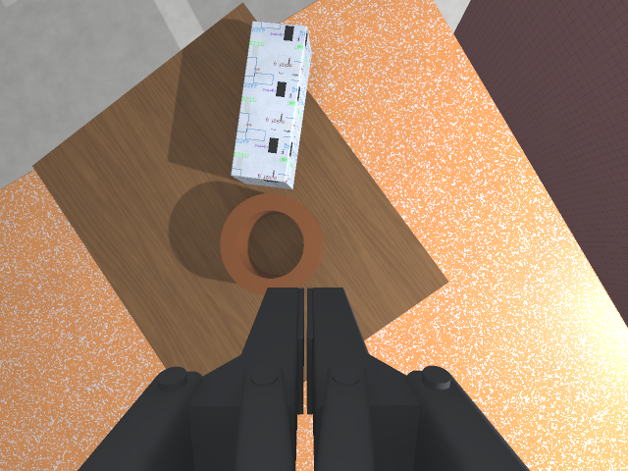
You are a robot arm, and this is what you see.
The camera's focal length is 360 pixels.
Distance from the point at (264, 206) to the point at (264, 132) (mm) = 80
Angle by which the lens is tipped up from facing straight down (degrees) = 5
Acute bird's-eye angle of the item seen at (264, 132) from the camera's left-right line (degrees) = 82
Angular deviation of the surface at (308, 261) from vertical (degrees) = 90
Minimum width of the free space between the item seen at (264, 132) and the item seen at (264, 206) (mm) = 13
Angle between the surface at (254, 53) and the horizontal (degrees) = 0
